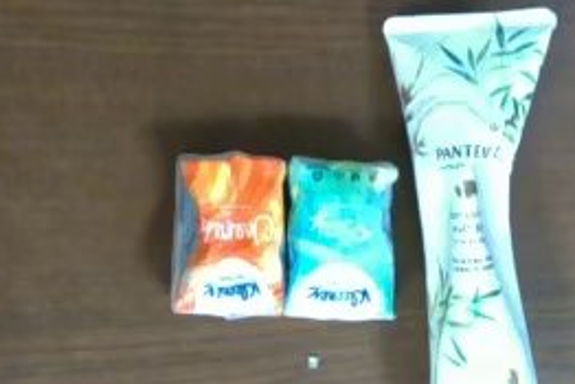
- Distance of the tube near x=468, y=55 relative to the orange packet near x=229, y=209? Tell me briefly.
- It's about 0.129 m.
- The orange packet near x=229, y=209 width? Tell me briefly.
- I'd estimate 0.050 m.
